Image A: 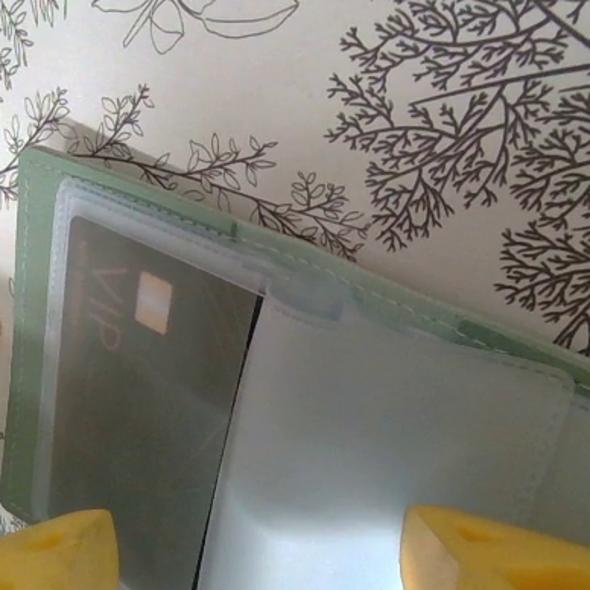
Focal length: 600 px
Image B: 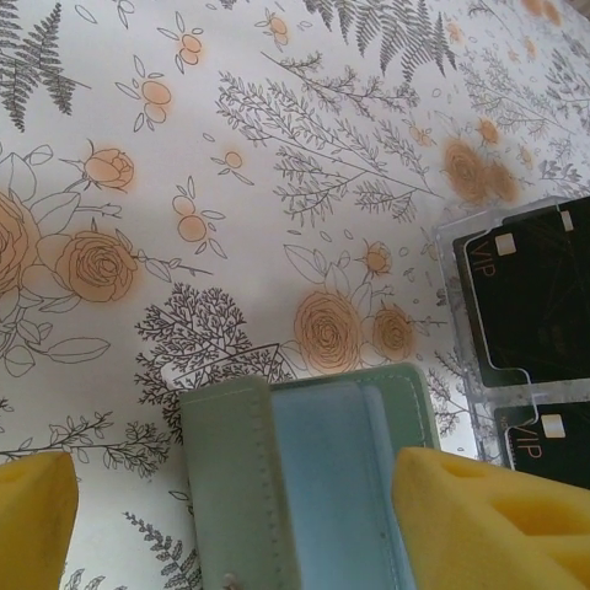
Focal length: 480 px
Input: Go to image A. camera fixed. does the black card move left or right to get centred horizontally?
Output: right
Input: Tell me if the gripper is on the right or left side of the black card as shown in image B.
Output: left
